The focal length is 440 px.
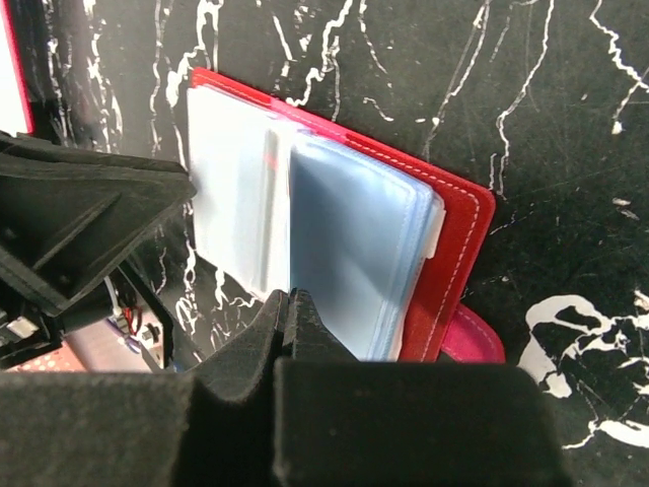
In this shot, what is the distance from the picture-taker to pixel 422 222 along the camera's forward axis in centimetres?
14.1

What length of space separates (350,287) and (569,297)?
77 millimetres

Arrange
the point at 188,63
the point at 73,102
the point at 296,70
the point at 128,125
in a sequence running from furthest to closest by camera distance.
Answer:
the point at 73,102
the point at 128,125
the point at 188,63
the point at 296,70

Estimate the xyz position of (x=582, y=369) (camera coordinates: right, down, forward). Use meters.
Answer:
(0.074, 0.036, 0.127)

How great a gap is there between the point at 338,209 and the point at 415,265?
3.7 cm

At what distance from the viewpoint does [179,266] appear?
0.309 metres

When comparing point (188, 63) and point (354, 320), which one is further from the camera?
point (188, 63)

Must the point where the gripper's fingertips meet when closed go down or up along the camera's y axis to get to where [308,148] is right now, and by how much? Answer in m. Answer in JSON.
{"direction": "up", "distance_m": 0.056}

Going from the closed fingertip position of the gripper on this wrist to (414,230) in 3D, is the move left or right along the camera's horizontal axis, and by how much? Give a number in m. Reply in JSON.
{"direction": "right", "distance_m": 0.041}

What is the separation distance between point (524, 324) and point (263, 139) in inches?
4.90

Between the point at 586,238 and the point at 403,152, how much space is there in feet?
0.196

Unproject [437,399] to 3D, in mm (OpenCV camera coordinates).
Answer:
(8, 11, 32)

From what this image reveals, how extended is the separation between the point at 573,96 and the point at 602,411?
8.8 centimetres

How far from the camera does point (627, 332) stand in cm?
11.6

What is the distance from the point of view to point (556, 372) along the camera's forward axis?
13.3cm

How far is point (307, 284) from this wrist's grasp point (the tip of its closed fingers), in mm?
45

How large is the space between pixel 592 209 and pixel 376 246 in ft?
0.223

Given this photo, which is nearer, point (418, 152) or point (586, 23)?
point (586, 23)

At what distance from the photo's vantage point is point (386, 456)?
3.0 centimetres

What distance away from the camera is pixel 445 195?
0.138 m

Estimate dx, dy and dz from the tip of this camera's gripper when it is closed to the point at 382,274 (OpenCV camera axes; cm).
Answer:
(3.3, -0.8, 1.1)

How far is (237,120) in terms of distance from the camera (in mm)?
196

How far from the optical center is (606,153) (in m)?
0.107

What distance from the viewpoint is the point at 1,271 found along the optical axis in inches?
6.79

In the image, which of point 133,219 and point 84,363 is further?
point 84,363

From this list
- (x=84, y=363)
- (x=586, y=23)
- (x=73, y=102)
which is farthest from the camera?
(x=84, y=363)

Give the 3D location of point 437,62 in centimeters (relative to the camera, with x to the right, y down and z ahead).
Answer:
(3.3, -5.3, 12.9)
